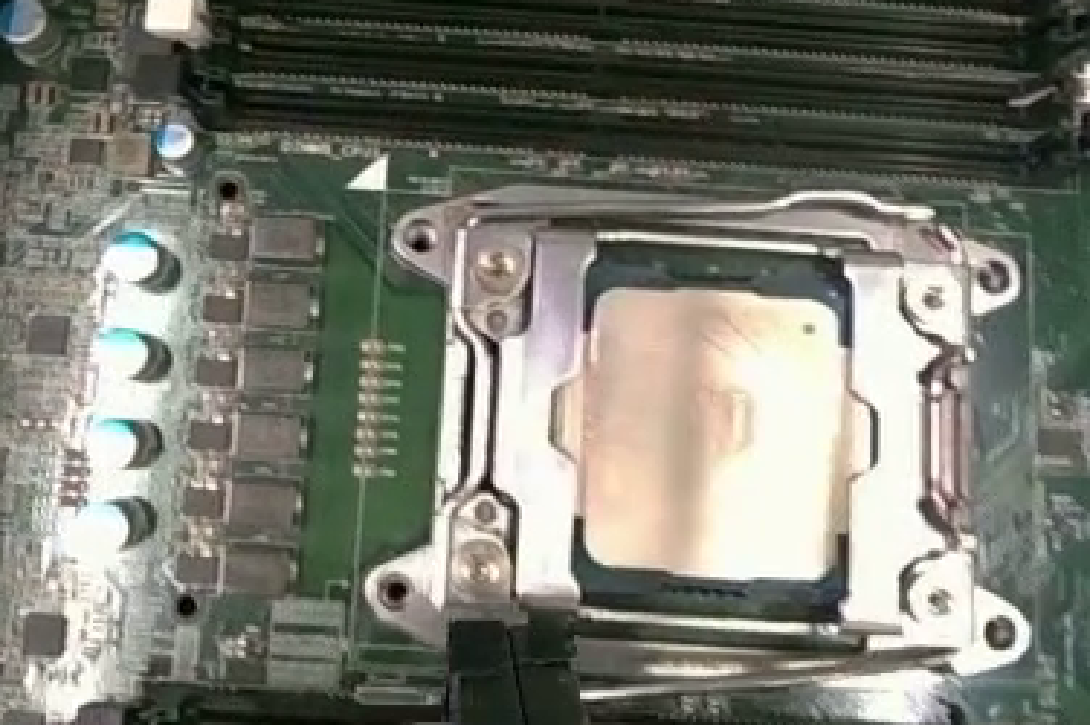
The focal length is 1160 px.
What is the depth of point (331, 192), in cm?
18.9
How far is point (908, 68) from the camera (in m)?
0.19
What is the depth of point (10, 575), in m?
0.18
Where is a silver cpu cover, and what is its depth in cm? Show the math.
Pixel: (714, 433)
Edges: (696, 661), (704, 200)
Size in pixels = √((704 - 696)² + (661 - 200)²) = 461 px
Real size ≈ 7.2 cm
Distance from the camera = focal length × real size / size in pixels = 1160 × 7.2 / 461 = 18.1 cm
